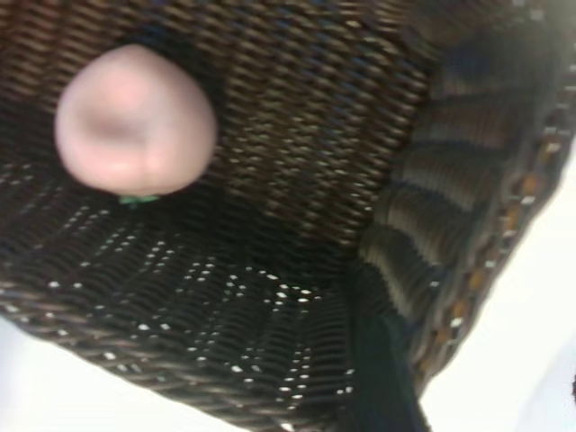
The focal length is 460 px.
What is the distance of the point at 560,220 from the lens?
0.25 meters

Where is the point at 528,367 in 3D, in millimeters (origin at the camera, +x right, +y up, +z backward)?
(138, -94, -271)

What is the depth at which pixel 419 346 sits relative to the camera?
15.7 centimetres

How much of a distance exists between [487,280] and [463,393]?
0.16m

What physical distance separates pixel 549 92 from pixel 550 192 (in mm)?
31

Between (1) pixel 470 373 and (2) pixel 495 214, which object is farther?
(1) pixel 470 373

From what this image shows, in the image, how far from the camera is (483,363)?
0.27 meters

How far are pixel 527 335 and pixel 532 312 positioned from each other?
0.01 m

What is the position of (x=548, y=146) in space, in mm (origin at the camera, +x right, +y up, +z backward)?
(79, 18, -143)

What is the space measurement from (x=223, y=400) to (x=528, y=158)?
146mm

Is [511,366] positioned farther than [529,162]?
Yes

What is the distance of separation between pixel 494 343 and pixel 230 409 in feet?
0.54

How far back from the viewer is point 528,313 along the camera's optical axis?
10.45 inches

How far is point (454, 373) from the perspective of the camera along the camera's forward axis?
275 millimetres

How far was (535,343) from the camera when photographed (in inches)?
10.55

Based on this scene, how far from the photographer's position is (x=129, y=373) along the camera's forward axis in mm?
197

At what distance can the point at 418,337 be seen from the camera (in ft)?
0.52

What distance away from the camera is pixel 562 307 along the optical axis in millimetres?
261

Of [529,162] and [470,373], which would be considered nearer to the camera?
[529,162]

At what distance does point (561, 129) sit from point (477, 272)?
0.05 meters

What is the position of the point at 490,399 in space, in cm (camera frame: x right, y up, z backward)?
(11.8, -11.5, -27.6)
